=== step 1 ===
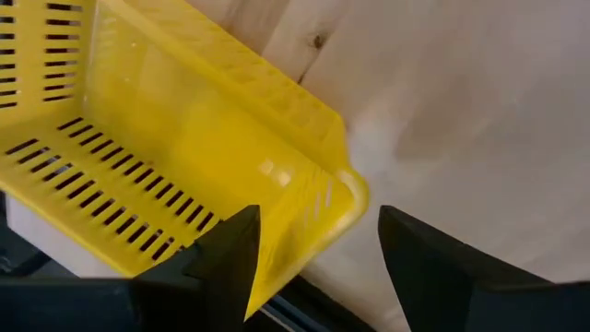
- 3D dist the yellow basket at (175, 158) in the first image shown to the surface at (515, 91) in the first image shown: 6.5 inches.
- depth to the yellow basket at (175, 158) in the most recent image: 6.8 inches.
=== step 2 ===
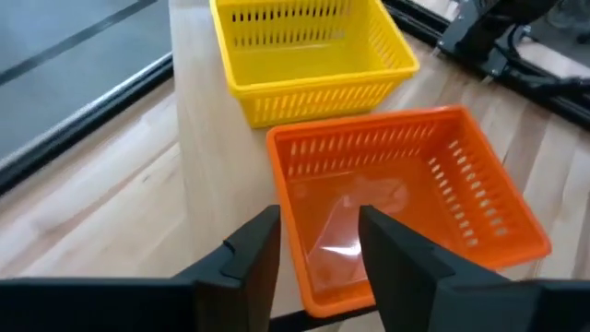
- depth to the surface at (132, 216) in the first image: 6.2 inches.
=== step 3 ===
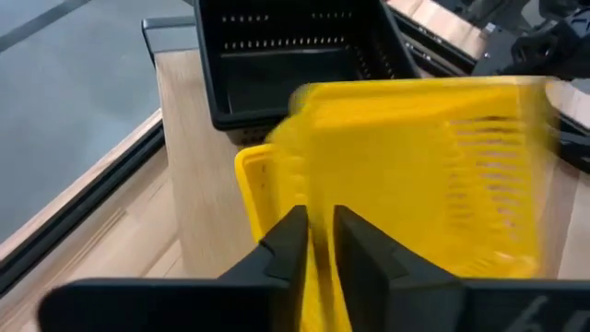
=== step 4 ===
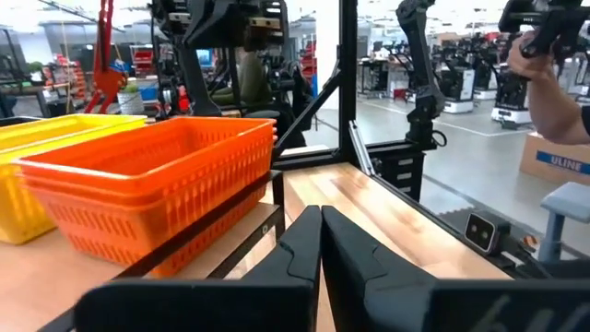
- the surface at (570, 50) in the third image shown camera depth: 15.3 inches.
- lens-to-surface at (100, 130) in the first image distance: 7.0 inches.
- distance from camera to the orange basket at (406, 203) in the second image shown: 10.3 inches.
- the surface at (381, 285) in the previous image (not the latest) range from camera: 2.4 inches.
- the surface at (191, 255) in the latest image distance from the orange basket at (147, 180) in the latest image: 2.7 inches.
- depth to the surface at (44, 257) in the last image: 8.4 inches.
